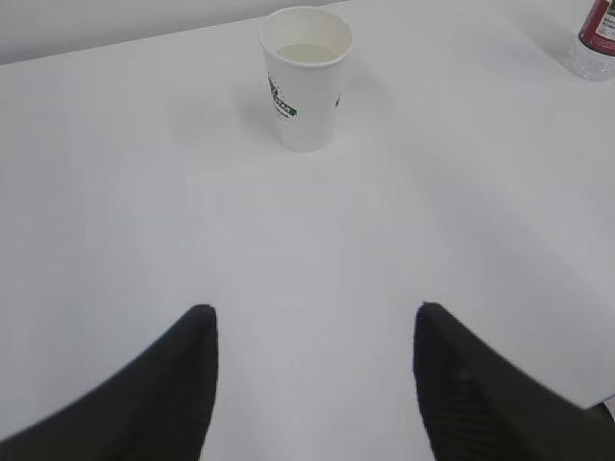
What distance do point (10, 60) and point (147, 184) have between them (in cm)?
29.6

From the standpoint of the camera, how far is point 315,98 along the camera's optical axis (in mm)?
419

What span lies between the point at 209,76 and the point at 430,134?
0.263 meters

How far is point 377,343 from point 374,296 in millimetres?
40

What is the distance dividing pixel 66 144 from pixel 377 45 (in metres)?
0.379

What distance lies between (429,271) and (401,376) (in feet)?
0.313

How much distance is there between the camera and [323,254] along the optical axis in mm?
407

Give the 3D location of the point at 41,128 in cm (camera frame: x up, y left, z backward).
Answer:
(9.0, 27.7, -49.6)

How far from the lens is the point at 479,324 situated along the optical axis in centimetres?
37.0

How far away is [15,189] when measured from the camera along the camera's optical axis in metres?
0.445

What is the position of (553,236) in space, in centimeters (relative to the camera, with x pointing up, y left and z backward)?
(-2.0, -21.8, -42.4)

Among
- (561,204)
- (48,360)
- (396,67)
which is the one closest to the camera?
(48,360)

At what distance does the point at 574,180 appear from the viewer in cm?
46.7

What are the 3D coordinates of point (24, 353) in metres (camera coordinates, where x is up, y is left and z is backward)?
(-0.102, 0.208, -0.351)

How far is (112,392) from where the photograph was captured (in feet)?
0.265

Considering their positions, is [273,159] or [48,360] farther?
[273,159]

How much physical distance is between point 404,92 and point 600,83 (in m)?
0.239

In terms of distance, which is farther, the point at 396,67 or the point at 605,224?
the point at 396,67

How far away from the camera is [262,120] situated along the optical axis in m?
0.511

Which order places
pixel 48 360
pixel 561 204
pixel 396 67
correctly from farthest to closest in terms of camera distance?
pixel 396 67
pixel 561 204
pixel 48 360

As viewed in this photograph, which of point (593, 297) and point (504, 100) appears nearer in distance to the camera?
point (593, 297)

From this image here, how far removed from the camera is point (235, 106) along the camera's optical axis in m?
0.525

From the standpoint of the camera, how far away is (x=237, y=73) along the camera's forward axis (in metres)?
0.559
